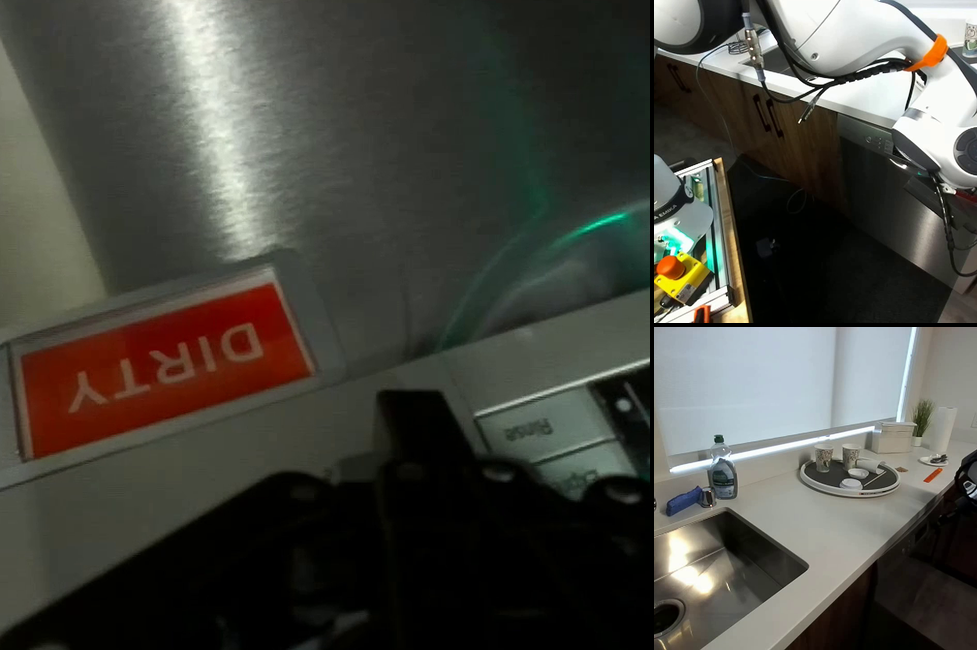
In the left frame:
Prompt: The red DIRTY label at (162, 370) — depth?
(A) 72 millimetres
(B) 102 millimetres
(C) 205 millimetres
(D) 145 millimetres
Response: (C) 205 millimetres

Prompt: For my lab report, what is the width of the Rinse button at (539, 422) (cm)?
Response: 1.4 centimetres.

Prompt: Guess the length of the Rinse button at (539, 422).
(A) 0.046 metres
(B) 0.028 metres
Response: (B) 0.028 metres

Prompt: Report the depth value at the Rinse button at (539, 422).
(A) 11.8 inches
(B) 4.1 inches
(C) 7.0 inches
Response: (C) 7.0 inches

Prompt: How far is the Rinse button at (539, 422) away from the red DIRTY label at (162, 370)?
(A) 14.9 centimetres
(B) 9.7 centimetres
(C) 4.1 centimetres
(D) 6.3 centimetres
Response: (B) 9.7 centimetres

